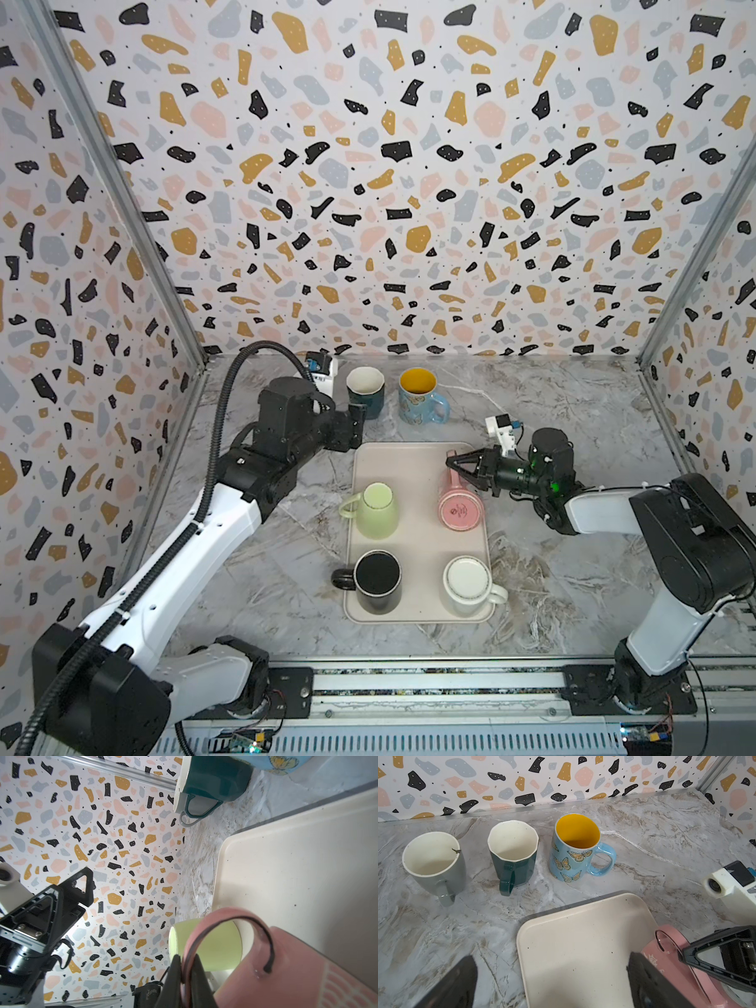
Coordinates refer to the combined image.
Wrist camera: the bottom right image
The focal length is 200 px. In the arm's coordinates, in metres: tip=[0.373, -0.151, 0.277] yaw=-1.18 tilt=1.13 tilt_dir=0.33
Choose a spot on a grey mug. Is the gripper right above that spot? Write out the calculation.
Grey mug: pixel (434, 862)
Where the gripper would land: (530, 1004)
Error right in the image ≈ -0.180 m
Error up in the image ≈ 0.186 m
Image right, in the arm's axes = (cos(yaw), sin(yaw)) = (cos(-1.18), sin(-1.18)) = (0.381, -0.925)
Image up, in the arm's axes = (-sin(yaw), cos(yaw)) = (0.925, 0.381)
Move = error right × image right + error up × image up = -0.180 × (0.381, -0.925) + 0.186 × (0.925, 0.381) = (0.103, 0.237) m
Target = tip + move = (0.373, -0.151) + (0.103, 0.237) = (0.476, 0.086) m
Distance to move = √(0.103² + 0.237²) = 0.258 m
Lined up (within 0.02 m)? 0.258 ≥ 0.02, so no
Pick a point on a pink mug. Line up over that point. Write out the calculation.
Pink mug: pixel (726, 1006)
Where the gripper would land: (530, 1004)
Error right in the image ≈ 0.215 m
Error up in the image ≈ -0.009 m
Image right, in the arm's axes = (cos(yaw), sin(yaw)) = (cos(-1.18), sin(-1.18)) = (0.381, -0.925)
Image up, in the arm's axes = (-sin(yaw), cos(yaw)) = (0.925, 0.381)
Move = error right × image right + error up × image up = 0.215 × (0.381, -0.925) + (-0.009) × (0.925, 0.381) = (0.074, -0.202) m
Target = tip + move = (0.373, -0.151) + (0.074, -0.202) = (0.447, -0.353) m
Distance to move = √(0.074² + (-0.202)²) = 0.215 m
Lined up before the move (within 0.02 m)? 0.215 ≥ 0.02, so no
